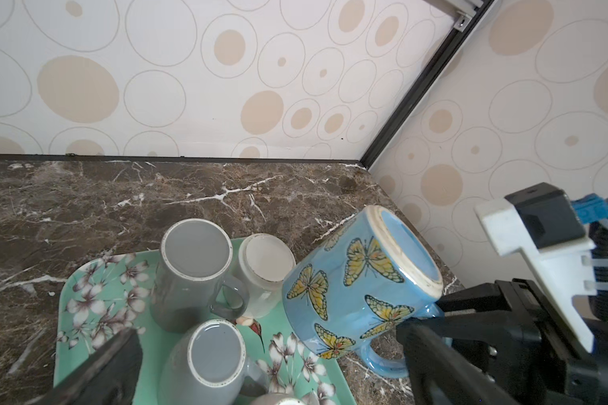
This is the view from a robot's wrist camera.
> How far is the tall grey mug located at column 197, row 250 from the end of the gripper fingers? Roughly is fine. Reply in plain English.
Distance from the fingertips to the tall grey mug located at column 197, row 250: 207 mm.
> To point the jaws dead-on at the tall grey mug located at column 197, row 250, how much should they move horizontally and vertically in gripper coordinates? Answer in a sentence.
It's 80 mm to the left and 94 mm down.
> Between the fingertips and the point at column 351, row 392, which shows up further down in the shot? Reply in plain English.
The point at column 351, row 392 is further down in the shot.
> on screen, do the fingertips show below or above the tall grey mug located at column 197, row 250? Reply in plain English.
The fingertips appear below the tall grey mug located at column 197, row 250 in the 2D image.
